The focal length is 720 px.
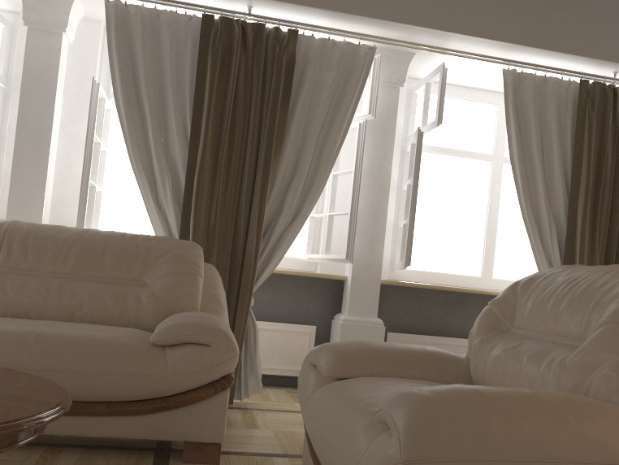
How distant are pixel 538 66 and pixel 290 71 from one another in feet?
5.16

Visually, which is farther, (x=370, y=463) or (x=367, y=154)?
(x=367, y=154)

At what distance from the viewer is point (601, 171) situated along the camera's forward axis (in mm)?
4518

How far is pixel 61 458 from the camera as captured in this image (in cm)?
271

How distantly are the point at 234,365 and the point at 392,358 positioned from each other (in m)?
0.75

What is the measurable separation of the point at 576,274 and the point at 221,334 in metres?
1.37

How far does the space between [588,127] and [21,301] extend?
135 inches

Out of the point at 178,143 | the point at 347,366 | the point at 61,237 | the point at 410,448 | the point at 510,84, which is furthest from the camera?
the point at 510,84

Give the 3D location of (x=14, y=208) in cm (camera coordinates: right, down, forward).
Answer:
(-175, -14, 439)

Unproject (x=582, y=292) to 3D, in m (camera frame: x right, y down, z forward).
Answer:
(0.77, 0.17, 1.99)

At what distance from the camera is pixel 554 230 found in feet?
14.9

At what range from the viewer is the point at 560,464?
4.56ft

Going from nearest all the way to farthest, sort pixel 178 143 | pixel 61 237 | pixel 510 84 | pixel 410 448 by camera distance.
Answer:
pixel 410 448 < pixel 61 237 < pixel 178 143 < pixel 510 84

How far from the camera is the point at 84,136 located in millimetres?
4822

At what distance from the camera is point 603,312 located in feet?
6.05

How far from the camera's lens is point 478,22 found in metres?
4.34

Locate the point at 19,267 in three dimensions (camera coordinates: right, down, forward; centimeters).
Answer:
(-129, 16, 330)

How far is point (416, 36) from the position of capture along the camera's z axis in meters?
4.44

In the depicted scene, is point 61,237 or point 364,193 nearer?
point 61,237

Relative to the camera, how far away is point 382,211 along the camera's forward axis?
4.74 meters

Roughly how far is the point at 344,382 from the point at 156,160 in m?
2.36

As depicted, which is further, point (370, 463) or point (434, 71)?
point (434, 71)

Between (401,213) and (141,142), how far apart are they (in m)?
1.94
